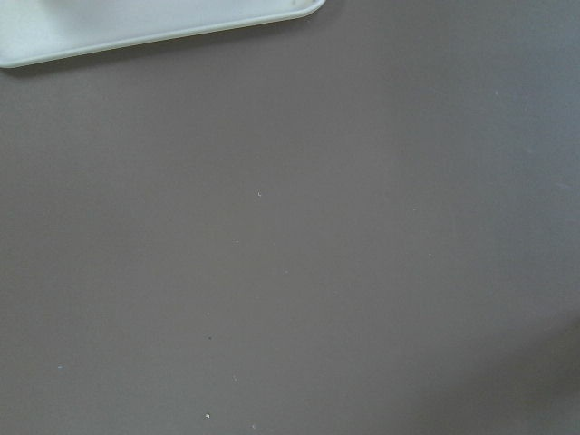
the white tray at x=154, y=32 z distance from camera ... 34.8 centimeters
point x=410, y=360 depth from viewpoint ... 33.3 centimeters
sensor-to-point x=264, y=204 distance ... 34.3 centimeters
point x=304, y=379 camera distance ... 33.5 centimeters
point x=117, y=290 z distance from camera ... 34.3 centimeters
